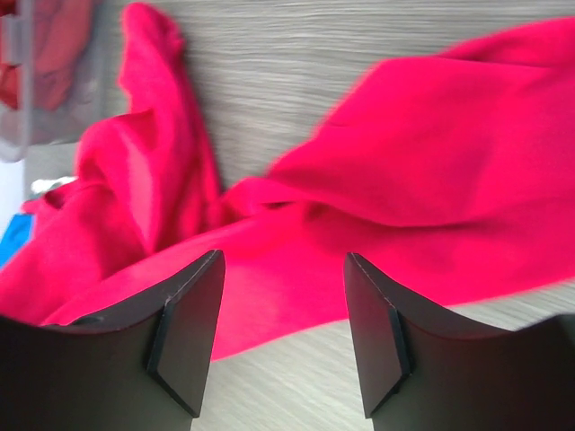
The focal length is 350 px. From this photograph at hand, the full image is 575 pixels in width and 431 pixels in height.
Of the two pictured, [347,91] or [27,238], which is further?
[27,238]

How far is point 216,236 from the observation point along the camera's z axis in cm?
23.0

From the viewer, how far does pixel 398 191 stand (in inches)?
7.28

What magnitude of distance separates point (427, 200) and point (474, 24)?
9.2cm

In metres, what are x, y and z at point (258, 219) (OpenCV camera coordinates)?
(-0.019, 0.003, 0.219)

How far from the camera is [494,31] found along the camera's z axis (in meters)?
0.172

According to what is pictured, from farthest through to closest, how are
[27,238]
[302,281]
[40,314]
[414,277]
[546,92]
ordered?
1. [27,238]
2. [40,314]
3. [302,281]
4. [414,277]
5. [546,92]

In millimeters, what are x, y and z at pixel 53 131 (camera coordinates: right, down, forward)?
(-231, -82, 341)

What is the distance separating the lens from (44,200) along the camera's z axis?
0.324 m

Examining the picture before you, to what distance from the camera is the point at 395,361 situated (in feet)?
0.254

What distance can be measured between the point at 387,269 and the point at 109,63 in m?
0.351

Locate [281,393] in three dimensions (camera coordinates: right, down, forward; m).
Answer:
(-0.006, 0.144, 0.282)

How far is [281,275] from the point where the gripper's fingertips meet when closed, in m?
0.071

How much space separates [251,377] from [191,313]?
22.8cm

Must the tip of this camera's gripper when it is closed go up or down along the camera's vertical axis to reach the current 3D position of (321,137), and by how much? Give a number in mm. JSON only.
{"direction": "up", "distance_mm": 61}

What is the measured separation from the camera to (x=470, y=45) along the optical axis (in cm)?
17.2

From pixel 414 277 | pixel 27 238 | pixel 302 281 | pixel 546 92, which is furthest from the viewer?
pixel 27 238

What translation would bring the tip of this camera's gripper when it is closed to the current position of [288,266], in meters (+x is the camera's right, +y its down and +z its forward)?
(0.003, 0.013, 0.067)

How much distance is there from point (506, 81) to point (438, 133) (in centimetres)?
3.6

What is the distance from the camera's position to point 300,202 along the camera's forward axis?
0.206 metres

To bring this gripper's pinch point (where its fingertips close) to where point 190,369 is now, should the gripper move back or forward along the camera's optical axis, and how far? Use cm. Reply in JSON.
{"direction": "back", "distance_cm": 4.8}

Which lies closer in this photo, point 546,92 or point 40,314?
point 546,92

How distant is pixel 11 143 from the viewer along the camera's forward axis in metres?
0.337

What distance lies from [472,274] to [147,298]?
15.6 cm

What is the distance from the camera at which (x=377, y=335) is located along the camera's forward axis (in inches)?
3.70

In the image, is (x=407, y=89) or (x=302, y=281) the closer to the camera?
(x=407, y=89)

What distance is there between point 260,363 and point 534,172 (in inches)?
9.35
